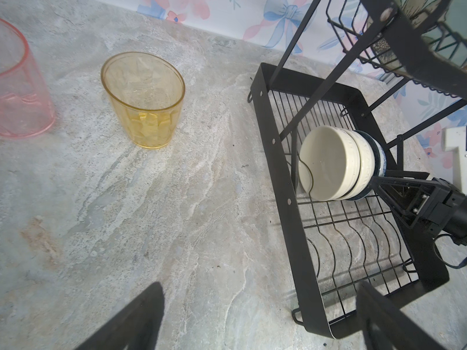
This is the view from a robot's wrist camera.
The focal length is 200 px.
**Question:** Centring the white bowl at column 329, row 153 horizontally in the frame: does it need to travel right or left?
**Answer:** Left

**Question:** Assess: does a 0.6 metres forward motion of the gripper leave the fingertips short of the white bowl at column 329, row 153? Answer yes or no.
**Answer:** No

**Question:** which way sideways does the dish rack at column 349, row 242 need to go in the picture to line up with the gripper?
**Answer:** Left

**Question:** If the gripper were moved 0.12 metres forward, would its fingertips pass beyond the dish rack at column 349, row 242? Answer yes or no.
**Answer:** No

